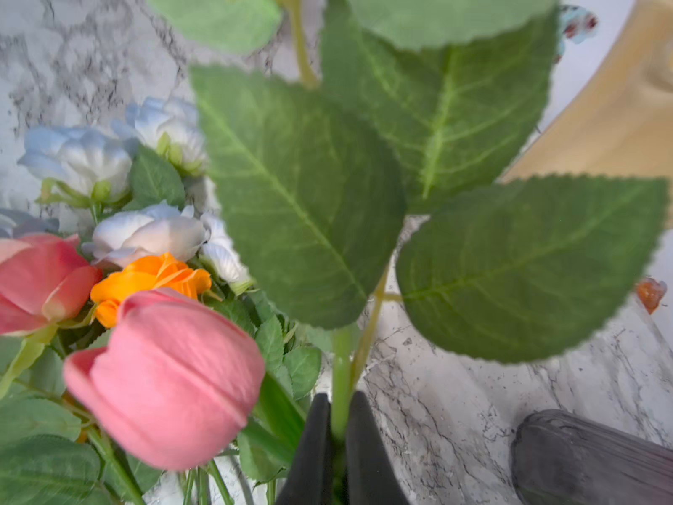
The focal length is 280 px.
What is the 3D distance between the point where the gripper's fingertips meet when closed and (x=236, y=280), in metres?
0.130

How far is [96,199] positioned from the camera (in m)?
0.223

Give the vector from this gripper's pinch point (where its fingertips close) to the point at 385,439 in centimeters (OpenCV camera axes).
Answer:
(4.6, 11.0, 16.5)

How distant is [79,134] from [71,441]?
196 mm

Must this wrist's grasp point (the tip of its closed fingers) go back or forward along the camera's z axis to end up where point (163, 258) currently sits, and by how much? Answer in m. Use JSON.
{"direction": "forward", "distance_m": 0.085}

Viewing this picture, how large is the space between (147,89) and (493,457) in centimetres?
50.3

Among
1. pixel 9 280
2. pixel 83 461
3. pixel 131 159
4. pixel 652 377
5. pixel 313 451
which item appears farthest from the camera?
pixel 652 377

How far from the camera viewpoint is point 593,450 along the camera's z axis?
0.761ft

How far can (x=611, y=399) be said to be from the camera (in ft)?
1.106

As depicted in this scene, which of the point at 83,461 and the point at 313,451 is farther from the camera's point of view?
the point at 83,461

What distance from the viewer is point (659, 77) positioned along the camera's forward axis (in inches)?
5.26

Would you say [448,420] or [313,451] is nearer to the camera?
[313,451]

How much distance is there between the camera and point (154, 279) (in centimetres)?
17.3

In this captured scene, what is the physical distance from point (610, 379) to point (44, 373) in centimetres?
54.3

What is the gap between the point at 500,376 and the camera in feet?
1.014

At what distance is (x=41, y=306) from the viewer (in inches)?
6.16

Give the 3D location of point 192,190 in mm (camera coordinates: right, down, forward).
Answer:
(-145, -59, 280)

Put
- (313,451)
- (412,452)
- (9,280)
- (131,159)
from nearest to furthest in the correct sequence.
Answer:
(313,451)
(9,280)
(131,159)
(412,452)

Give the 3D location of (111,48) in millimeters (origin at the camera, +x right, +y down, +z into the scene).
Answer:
(-248, -209, 304)

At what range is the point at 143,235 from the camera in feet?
0.613

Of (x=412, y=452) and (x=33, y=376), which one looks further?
(x=412, y=452)

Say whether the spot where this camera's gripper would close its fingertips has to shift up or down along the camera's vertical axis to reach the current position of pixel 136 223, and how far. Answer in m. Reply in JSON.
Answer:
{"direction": "up", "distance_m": 0.069}

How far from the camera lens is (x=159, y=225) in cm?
19.1

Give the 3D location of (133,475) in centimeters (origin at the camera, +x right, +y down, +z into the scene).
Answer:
(-13.5, 13.8, 18.5)

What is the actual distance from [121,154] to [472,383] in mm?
382

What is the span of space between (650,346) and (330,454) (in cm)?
52.1

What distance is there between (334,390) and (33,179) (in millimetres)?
333
